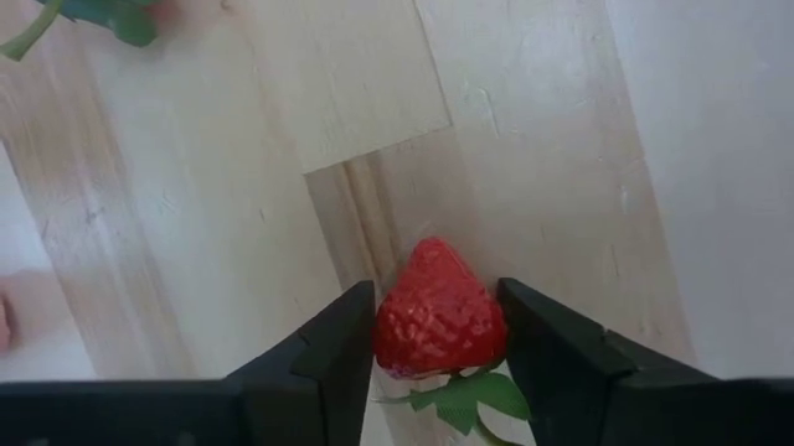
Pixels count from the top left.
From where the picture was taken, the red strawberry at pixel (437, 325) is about 4 inches away.
